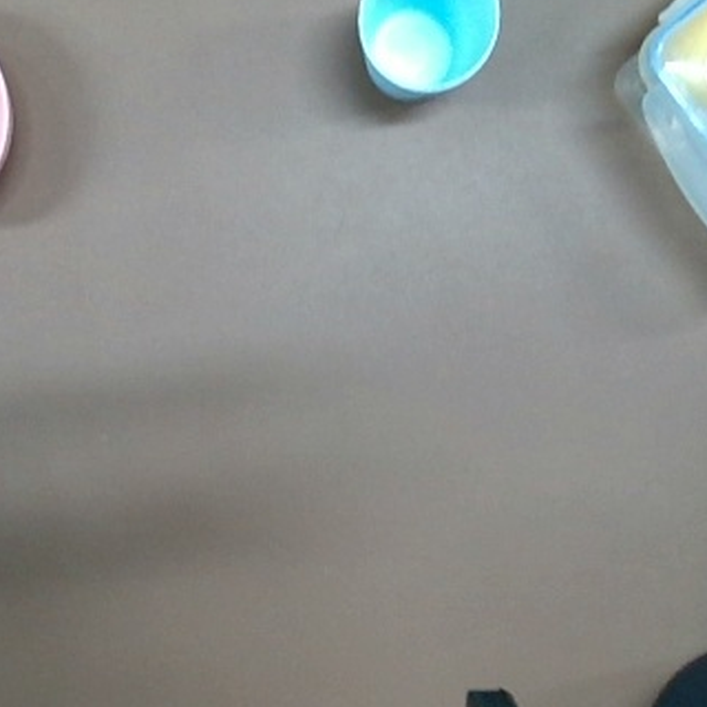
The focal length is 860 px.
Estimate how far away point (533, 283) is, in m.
0.557
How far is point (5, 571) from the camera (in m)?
0.596
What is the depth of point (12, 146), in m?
0.553
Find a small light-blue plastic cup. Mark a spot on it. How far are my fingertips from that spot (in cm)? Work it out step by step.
Where the fingertips would meet: at (218, 703), depth ~ 16.4 cm
Small light-blue plastic cup: at (429, 12), depth ~ 52.5 cm
Forward = object depth - fingertip depth = 52.5 - 16.4 = 36.1 cm
Right of the fingertips ~ 10.6 cm
Down from the fingertips ~ -29.4 cm
Straight-line distance = sqrt(forward**2 + right**2 + down**2) = sqrt(36.1**2 + 10.6**2 + (-29.4)**2) = 47.7 cm
